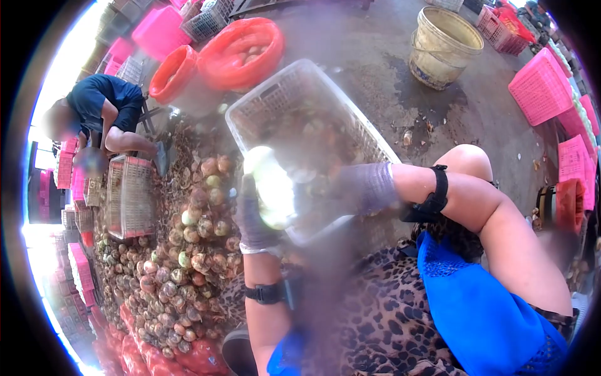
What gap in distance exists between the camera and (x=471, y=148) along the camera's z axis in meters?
0.28

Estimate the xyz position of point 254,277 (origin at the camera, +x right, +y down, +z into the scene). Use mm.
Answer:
(-105, 141, 291)

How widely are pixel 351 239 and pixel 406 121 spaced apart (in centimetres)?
57.6

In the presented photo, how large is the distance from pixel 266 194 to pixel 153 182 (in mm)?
1078

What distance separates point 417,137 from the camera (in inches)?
29.62

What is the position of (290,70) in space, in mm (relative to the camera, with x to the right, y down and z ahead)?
(-95, -432, 571)

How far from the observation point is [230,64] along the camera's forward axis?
0.48m

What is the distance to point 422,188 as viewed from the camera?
0.24m

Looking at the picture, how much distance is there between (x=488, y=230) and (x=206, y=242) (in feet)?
3.26

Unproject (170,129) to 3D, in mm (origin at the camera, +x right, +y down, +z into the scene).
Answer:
(-964, -426, 935)

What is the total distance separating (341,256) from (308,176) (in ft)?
1.05

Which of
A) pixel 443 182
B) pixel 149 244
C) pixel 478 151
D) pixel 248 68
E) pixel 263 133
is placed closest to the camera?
pixel 443 182

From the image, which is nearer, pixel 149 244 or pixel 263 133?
pixel 263 133

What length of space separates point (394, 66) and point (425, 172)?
85.9cm

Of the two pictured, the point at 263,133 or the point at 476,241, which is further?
the point at 263,133

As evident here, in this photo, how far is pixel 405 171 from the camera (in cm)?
25.8

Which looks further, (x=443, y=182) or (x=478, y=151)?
(x=478, y=151)

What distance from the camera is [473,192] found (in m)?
0.23

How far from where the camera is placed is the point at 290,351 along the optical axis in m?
0.25

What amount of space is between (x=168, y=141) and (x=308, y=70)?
100.7cm

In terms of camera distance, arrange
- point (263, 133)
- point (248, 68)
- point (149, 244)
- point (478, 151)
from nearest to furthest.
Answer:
1. point (478, 151)
2. point (248, 68)
3. point (263, 133)
4. point (149, 244)

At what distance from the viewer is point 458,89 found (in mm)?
742

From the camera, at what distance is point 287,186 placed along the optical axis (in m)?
0.32
